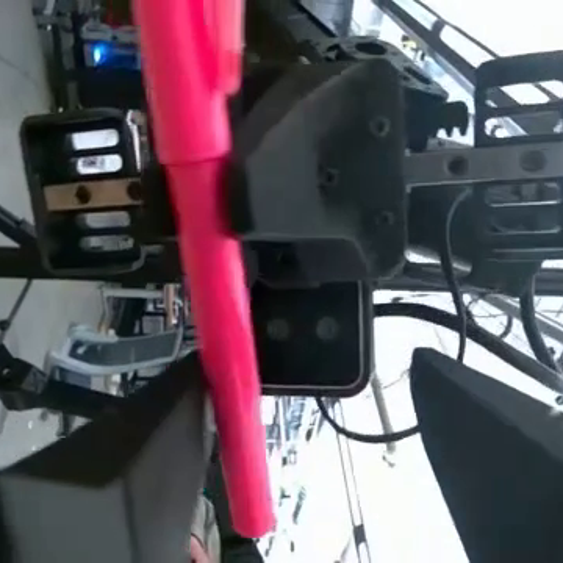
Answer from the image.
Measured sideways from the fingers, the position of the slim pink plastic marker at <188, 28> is 2 centimeters left.
